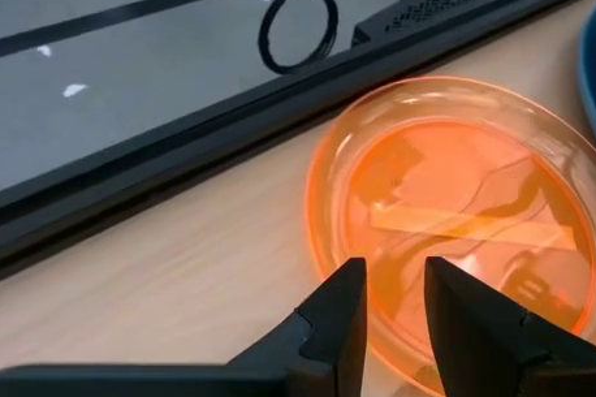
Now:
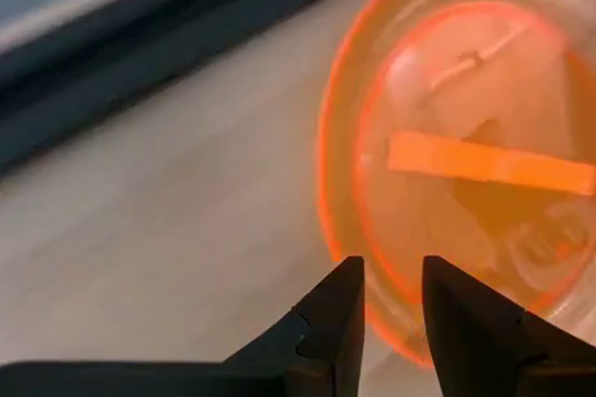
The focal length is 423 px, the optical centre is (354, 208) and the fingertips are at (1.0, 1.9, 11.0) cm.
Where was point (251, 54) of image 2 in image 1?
[239, 171]
